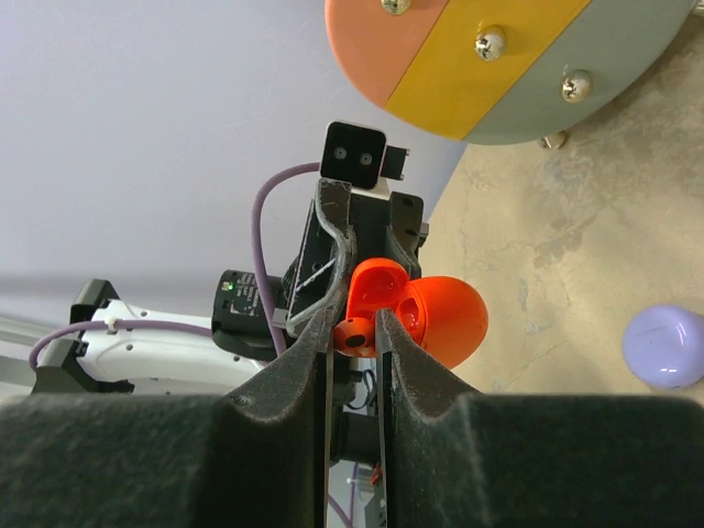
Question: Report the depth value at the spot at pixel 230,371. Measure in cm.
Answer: 38.7 centimeters

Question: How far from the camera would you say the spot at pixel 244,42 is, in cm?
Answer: 56.8 centimeters

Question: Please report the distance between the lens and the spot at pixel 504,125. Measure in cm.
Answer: 37.9 centimeters

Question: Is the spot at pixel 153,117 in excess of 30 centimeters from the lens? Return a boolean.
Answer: true

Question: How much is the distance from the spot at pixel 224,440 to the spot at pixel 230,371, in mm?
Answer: 374 millimeters

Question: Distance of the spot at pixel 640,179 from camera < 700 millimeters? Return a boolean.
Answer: true

